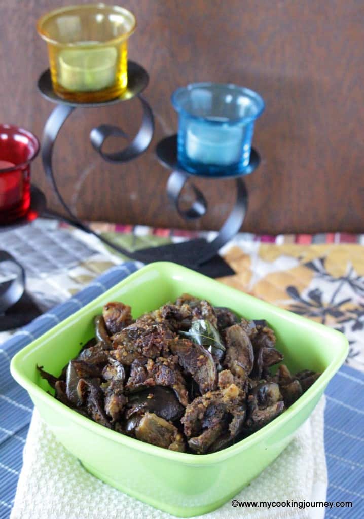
In this image, the depth of the candle holder base plate at [129, 94] is roughly 78.8 centimetres.
Measured from the camera, the green bowl rim at [161, 451] is 57.3 centimetres away.
The yellow glass votive holder at [87, 50] appears at a camera distance of 75.5 centimetres.
The vector from the blue glass votive holder at [216, 127] to the yellow glass votive holder at [87, 50] has a length of 10.9 centimetres.
Of the spot at pixel [88, 184] and the blue glass votive holder at [216, 127], the camera is farther from the spot at pixel [88, 184].
The estimated depth of the spot at pixel [273, 229] from the camera is 91.9 centimetres.
The camera sees the spot at pixel [282, 116] at a depth of 86.0 centimetres.
The straight-line distance between the candle holder base plate at [129, 94] and the green bowl rim at [161, 451] is 31.1 centimetres.
